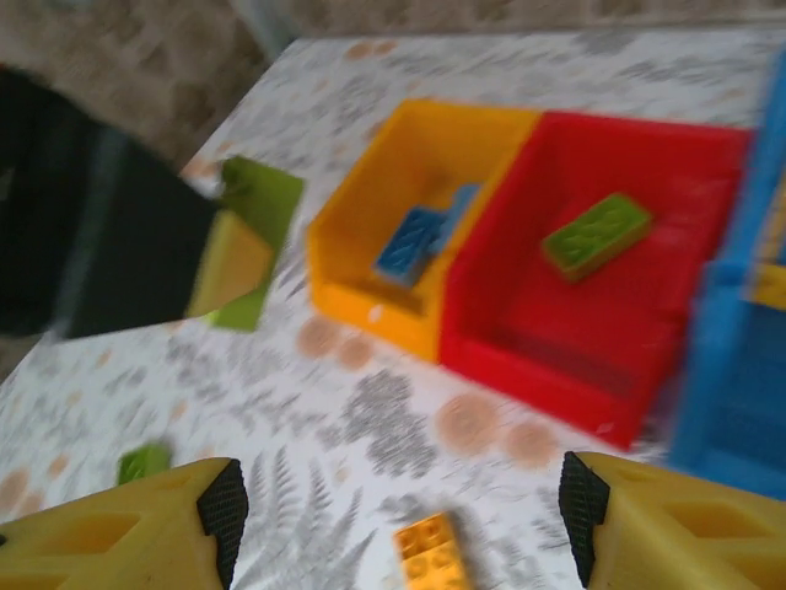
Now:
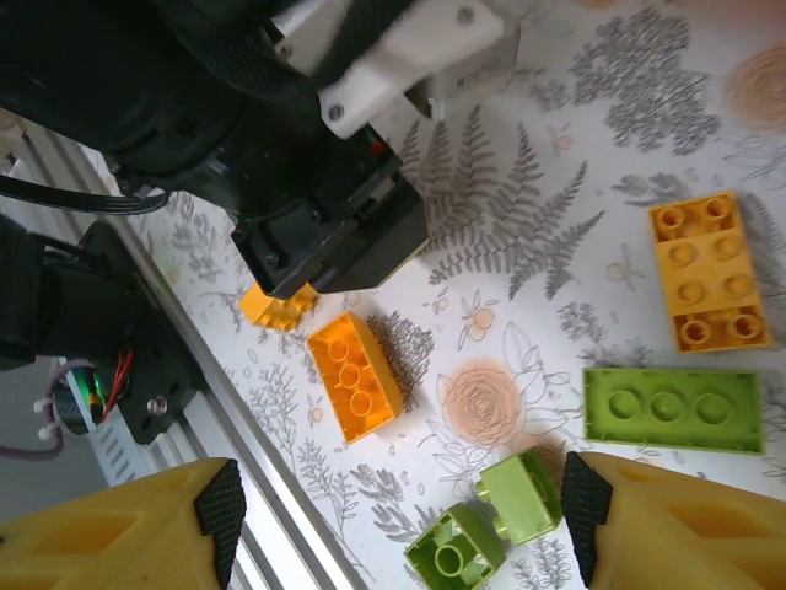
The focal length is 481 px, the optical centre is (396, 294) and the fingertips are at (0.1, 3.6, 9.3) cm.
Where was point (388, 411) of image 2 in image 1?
out of view
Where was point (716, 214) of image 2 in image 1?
[435, 531]
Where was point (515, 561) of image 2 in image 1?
out of view
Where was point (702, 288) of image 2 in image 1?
out of view
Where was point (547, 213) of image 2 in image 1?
[335, 537]
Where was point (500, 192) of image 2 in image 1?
[300, 523]
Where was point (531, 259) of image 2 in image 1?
[326, 583]
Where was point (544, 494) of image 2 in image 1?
out of view
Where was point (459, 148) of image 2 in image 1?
[270, 485]
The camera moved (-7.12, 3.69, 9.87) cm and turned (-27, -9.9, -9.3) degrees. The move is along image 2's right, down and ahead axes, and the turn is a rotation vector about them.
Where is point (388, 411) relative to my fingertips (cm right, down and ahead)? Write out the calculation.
Same point in image 1: out of view, so can't triangulate
Depth ≈ 24.7 cm
Right of the camera = (x - centre x) * depth / focal length = (388 - 396) * 24.7 / 481 = -0.4 cm
Down from the camera = (y - centre y) * depth / focal length = (411 - 294) * 24.7 / 481 = 6.0 cm
From the fingertips = (right, down, depth) - fingertips = (-0.4, 6.0, 24.7) - (0.1, 3.6, 9.3) = (-0.5, 2.4, 15.4) cm
Between the fingers? no
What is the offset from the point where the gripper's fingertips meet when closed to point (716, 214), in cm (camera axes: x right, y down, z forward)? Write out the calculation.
Same point in image 1: (435, 531)
Lens distortion: small
Corrected for the turn = (435, 531) rotated by (27, 9.9, 9.3) degrees = (495, 300)
Parallax in x = 495 - 716 = -221 px
Pixels from centre = 495 - 396 = 99 px
Depth = (focal length * move right - pixels from centre * move ahead) / parallax = (481 * (-7.12) - 99 * 9.87) / (-221) = (-3424.72 - 977.13) / (-221) = -4401.85 / (-221) = 19.9 cm
Right of the camera ≈ 13.4 cm
Down from the camera ≈ -3.4 cm
From the fingertips = (right, down, depth) - fingertips = (13.4, -3.4, 19.9) - (0.1, 3.6, 9.3) = (13.3, -7.0, 10.6) cm
Between the fingers? no
